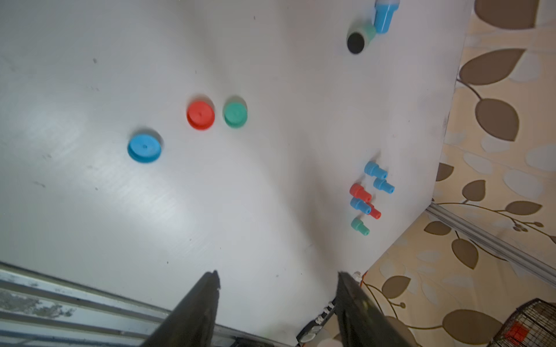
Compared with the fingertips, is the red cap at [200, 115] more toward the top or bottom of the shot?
Top.
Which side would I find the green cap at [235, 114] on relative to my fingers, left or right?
Left.
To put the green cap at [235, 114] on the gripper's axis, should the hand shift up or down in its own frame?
Up.
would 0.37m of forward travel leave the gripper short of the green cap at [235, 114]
No.
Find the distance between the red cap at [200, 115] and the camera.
0.196m.
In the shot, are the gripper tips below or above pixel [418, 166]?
Below.
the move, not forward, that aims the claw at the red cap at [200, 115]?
Left by 0.077m and up by 0.047m.
